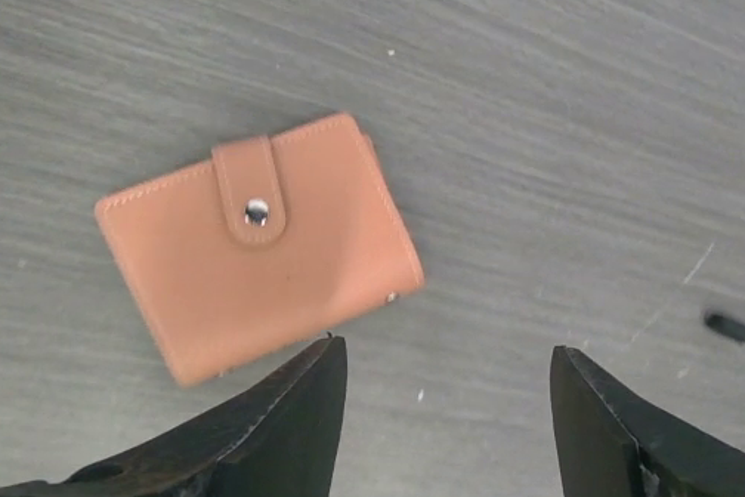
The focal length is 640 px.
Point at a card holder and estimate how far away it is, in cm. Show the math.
Pixel: (260, 241)
Opposite edges: (135, 299), (386, 187)
Apparent size = sqrt((386 - 135)^2 + (299 - 187)^2) = 275 px
Real size ≈ 10.5 cm
Distance = focal length * real size / apparent size = 640 * 10.5 / 275 = 24.4 cm
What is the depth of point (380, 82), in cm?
28.6
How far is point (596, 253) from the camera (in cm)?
32.4
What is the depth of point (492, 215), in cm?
30.4
